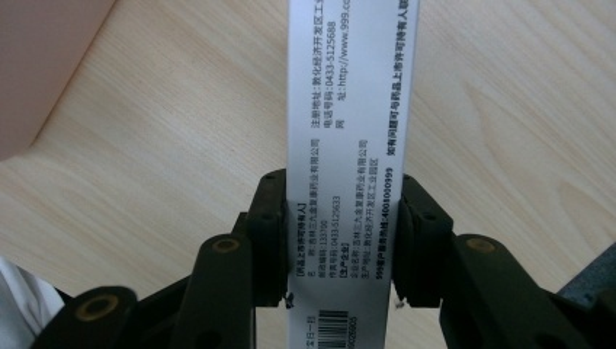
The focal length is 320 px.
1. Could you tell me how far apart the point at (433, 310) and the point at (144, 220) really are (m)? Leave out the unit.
0.196
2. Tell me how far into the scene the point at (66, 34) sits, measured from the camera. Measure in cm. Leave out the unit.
14.3
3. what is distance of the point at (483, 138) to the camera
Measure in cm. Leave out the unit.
18.2
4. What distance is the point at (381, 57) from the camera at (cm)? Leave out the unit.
6.9
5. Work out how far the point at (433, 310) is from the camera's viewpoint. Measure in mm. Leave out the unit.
209
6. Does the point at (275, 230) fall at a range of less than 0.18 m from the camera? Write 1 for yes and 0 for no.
1
